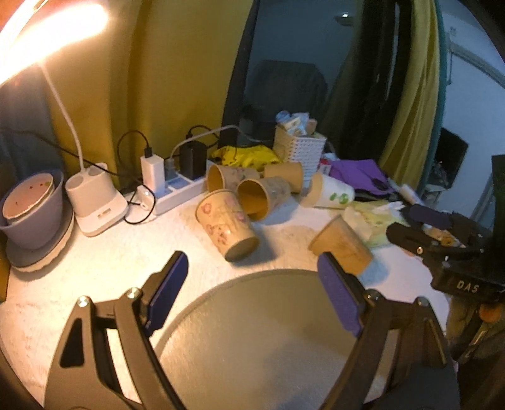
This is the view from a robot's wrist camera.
Any idea how wide the brown paper cup located at (220, 214) is, in millimetres? No need to be exact. Format: JSON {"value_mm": 56}
How long is the brown paper cup located at (220, 214), as best you can tell, in millimetres? No need to be exact. Format: JSON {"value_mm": 98}
